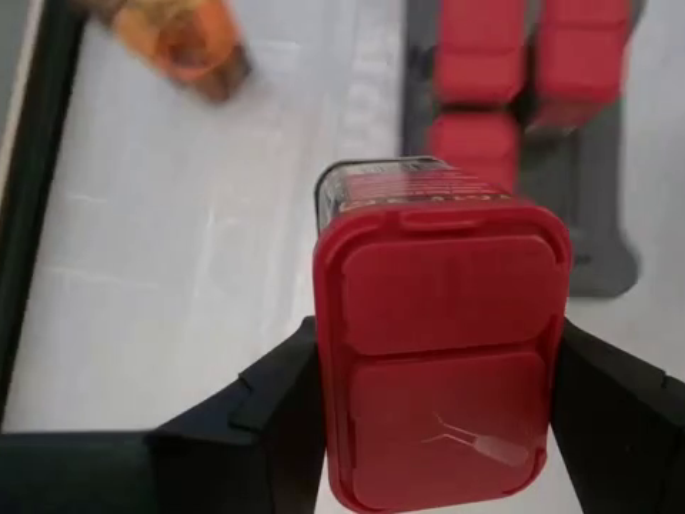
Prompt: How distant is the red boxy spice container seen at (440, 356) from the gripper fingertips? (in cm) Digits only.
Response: 2.2

